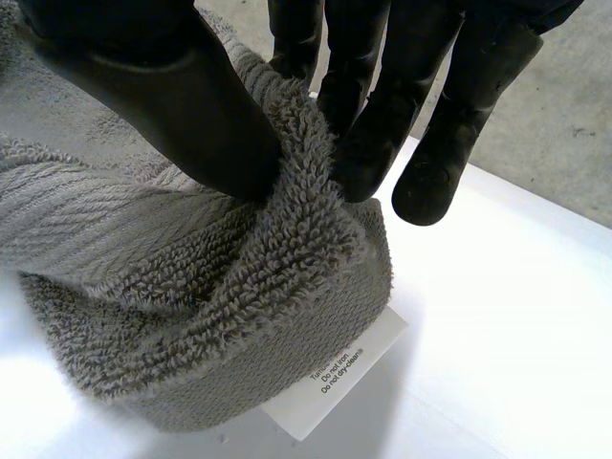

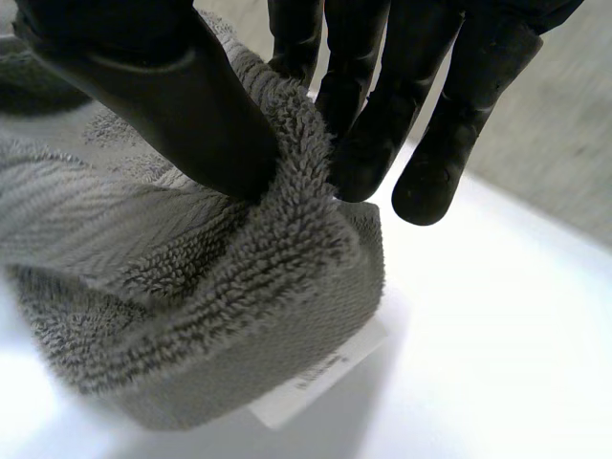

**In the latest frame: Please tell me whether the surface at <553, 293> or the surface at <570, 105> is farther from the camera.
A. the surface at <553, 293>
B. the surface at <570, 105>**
B

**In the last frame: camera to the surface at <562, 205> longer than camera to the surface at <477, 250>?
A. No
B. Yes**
B

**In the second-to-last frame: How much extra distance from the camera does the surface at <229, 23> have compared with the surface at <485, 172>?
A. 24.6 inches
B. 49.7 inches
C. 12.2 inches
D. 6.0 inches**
D

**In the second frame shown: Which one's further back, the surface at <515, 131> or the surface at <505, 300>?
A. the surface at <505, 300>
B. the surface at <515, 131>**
B

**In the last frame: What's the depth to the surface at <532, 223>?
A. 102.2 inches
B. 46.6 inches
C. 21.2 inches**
C

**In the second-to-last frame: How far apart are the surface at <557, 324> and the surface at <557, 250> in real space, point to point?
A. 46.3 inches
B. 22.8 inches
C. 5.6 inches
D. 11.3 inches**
C

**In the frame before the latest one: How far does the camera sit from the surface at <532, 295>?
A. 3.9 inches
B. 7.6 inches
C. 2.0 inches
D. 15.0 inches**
D

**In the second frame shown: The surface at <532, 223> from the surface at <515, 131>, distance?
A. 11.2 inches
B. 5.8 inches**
B

